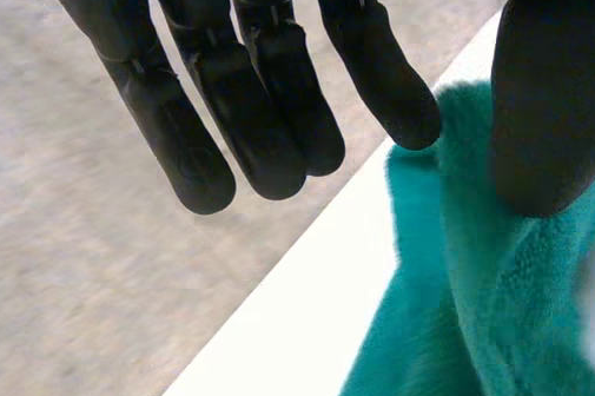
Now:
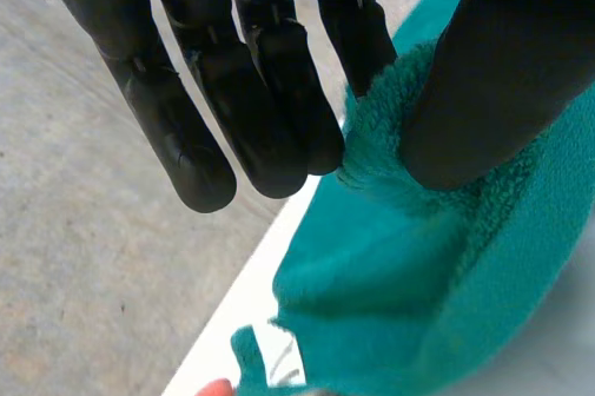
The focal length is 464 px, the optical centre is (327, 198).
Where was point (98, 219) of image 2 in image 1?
[56, 271]
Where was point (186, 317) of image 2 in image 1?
[138, 389]
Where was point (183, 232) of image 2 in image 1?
[149, 294]
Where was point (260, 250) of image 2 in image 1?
[230, 328]
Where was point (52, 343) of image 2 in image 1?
out of view
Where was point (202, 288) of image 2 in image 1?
[160, 358]
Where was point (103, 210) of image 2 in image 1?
[63, 261]
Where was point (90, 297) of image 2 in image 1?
[33, 357]
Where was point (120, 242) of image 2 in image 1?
[77, 298]
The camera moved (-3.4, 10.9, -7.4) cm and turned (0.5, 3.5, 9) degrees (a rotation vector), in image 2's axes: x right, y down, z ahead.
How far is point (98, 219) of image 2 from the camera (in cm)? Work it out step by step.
In image 1: (56, 271)
Lens distortion: small
With the camera's turn undone = (56, 271) rotated by (-0.5, -3.5, -9) degrees = (32, 323)
Shift in y = 323 - 219 = 104 px
Pixels from centre = 323 - 198 = 125 px
Depth = (focal length * move down - pixels from centre * move ahead) / shift = (464 * 10.9 - 125 * (-7.4)) / 104 = (5057.6 - (-925)) / 104 = 5982.6 / 104 = 57.5 cm
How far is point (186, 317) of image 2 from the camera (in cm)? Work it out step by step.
In image 1: (138, 389)
Lens distortion: small
With the camera's turn undone = (138, 389) rotated by (-0.5, -3.5, -9) degrees = (137, 429)
Shift in y = 429 - 317 = 112 px
Pixels from centre = 429 - 198 = 231 px
Depth = (focal length * move down - pixels from centre * move ahead) / shift = (464 * 10.9 - 231 * (-7.4)) / 112 = (5057.6 - (-1709.4)) / 112 = 6767 / 112 = 60.4 cm
